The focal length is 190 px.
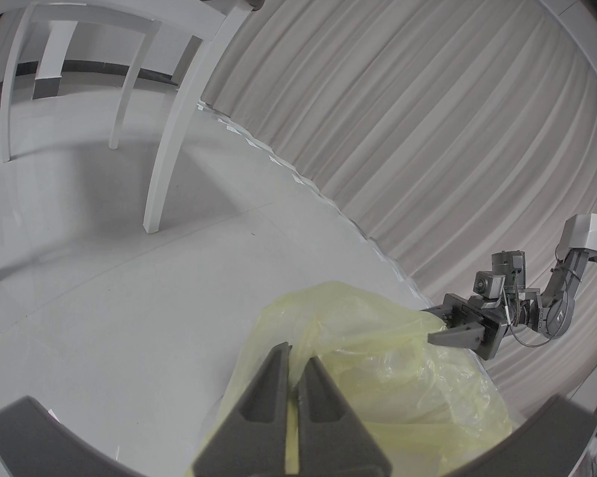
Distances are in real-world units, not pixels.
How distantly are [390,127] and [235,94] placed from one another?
110.4 centimetres

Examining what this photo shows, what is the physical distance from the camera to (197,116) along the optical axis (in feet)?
3.402

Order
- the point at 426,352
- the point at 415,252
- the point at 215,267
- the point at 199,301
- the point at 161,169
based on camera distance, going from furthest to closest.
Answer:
the point at 415,252, the point at 215,267, the point at 199,301, the point at 161,169, the point at 426,352

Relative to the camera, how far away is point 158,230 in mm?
350

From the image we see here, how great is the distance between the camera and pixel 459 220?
972 millimetres

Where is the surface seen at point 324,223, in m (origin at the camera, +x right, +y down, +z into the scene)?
(0.131, -0.074, 0.963)

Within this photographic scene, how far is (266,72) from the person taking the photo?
108.7cm

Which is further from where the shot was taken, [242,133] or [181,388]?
[242,133]

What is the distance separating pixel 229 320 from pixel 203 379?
0.116 meters

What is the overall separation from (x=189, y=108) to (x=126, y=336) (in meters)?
0.341

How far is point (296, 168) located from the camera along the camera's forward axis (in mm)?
1273

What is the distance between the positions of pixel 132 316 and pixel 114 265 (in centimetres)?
10.0

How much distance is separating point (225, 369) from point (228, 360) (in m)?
0.016

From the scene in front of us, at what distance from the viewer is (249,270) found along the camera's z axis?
1.455 ft

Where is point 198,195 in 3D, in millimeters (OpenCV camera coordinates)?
(-290, -129, 514)

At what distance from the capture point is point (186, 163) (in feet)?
1.931

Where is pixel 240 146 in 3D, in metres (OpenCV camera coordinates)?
(-0.338, -0.549, 1.054)

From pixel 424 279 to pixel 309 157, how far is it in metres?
1.128

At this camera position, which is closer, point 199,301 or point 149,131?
point 199,301

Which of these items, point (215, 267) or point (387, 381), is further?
point (215, 267)

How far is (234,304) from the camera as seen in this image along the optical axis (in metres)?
0.353

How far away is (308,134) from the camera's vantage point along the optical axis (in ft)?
3.881

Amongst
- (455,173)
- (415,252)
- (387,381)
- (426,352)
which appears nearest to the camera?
(387,381)
